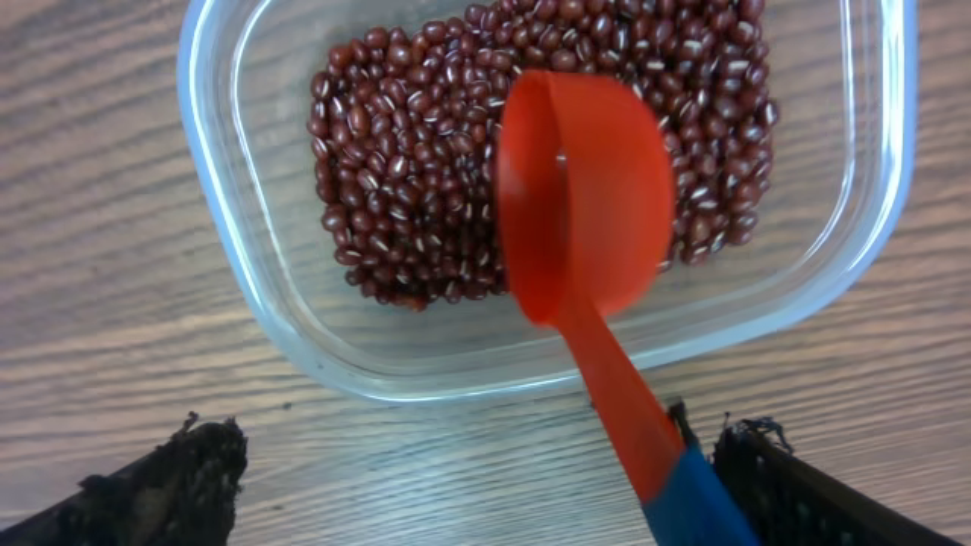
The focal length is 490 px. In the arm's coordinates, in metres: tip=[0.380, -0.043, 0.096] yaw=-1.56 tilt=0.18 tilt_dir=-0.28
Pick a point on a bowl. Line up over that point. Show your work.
Bowl: at (457, 351)
Spot straight below the gripper: (475, 383)
Offset right in the image ≈ -0.004 m
Offset up in the image ≈ -0.024 m (measured parallel to the ground, though from here the point appears above the landing spot)
Image right, in the arm's axes = (cos(yaw), sin(yaw)) = (cos(-1.56), sin(-1.56)) = (0.011, -1.000)
Image up, in the arm's axes = (-sin(yaw), cos(yaw)) = (1.000, 0.011)
Move = offset right · image right + offset up · image up = -0.004 · (0.011, -1.000) + (-0.024) · (1.000, 0.011) = (-0.024, 0.004) m
New position = tip + move = (0.380, -0.043) + (-0.024, 0.004) = (0.356, -0.039) m
Length of the move = √((-0.024)² + 0.004²) = 0.024 m
Lined up already (within 0.02 m)? 0.024 ≥ 0.02, so no
